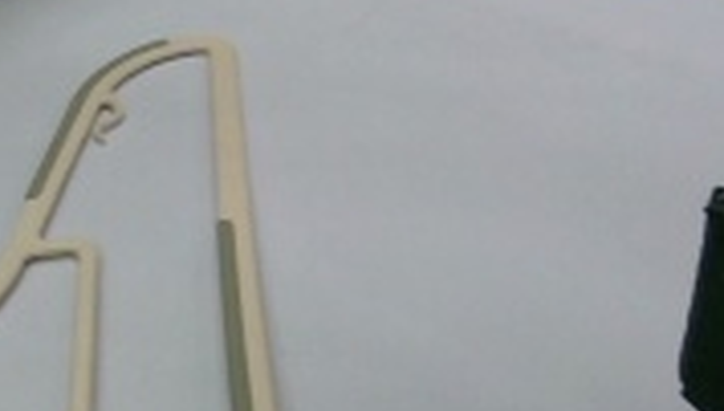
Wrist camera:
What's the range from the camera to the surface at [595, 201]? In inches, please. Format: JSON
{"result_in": 12.9}
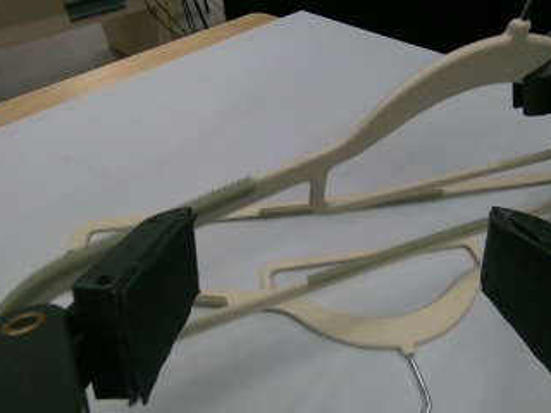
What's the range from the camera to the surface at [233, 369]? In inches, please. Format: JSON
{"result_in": 8.2}
